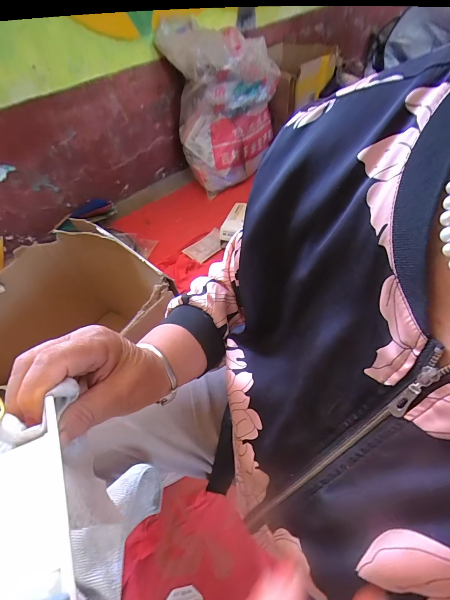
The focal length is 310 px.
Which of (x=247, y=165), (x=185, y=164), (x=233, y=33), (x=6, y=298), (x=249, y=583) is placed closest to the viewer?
(x=249, y=583)

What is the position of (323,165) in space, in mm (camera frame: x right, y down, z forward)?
(67, -91, 208)

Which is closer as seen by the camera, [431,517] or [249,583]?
[431,517]

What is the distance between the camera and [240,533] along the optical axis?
2.194 ft

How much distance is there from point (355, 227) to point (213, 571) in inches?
29.98

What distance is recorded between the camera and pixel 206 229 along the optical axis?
1542mm

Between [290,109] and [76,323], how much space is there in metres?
1.43

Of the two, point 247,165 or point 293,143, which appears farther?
point 247,165

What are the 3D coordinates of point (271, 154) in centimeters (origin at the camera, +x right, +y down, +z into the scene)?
(3.8, -11.7, 24.6)

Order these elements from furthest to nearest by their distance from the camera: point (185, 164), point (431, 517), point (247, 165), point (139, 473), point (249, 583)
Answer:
point (185, 164)
point (247, 165)
point (249, 583)
point (139, 473)
point (431, 517)

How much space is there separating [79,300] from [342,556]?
0.96 meters

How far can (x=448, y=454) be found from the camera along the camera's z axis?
0.16m

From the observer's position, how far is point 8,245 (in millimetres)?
1418

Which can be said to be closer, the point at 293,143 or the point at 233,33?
the point at 293,143

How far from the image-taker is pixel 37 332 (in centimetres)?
94.0

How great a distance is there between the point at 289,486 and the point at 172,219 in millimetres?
1298

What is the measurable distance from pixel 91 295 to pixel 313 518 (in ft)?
3.03

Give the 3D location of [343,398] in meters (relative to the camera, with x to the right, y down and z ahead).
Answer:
(0.082, 0.068, 0.212)

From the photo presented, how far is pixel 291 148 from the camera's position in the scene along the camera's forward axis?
0.23 metres

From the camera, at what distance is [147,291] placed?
108.0 centimetres

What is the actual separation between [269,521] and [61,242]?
2.661 ft

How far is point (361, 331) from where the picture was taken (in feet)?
0.62

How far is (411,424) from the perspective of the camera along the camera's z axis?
174 mm
